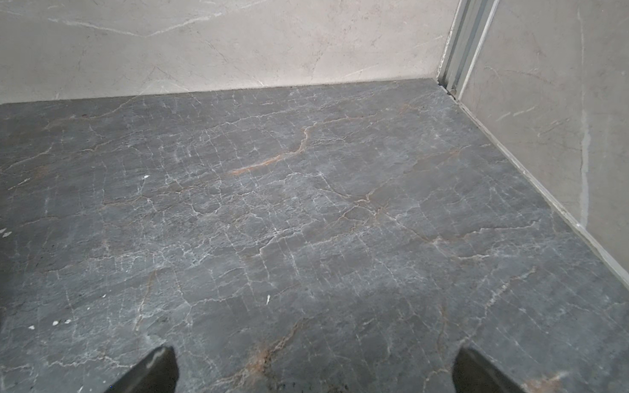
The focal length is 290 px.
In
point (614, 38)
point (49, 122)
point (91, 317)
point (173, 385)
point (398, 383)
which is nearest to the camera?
point (173, 385)

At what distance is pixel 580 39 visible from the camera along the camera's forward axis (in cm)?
28.9

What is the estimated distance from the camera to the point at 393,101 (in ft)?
1.28

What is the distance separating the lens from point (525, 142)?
361 mm

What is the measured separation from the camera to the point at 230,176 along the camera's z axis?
0.28 m

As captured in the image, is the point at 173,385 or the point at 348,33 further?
the point at 348,33

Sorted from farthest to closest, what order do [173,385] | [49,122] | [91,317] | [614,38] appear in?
1. [49,122]
2. [614,38]
3. [91,317]
4. [173,385]

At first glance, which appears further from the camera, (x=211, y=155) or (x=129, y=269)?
(x=211, y=155)

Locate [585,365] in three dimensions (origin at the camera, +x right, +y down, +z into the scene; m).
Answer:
(0.168, 0.097, 0.174)

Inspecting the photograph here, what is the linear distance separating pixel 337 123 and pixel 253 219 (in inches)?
6.39

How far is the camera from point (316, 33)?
398mm

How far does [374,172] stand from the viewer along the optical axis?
290 mm

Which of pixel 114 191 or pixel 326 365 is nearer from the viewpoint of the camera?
pixel 326 365

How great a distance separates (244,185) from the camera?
27.5 cm

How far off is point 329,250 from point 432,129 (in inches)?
8.31

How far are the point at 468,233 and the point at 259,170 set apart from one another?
0.655ft

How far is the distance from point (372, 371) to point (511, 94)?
37.7 centimetres

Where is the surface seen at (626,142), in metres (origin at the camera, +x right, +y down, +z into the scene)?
(0.285, -0.046, 0.257)

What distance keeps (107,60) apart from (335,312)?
1.375 ft

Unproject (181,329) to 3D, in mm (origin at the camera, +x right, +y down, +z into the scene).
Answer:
(-86, 80, 186)

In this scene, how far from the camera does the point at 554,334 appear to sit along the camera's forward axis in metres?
0.19

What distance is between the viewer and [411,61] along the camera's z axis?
17.46 inches

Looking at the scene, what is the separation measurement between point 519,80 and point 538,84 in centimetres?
2.7
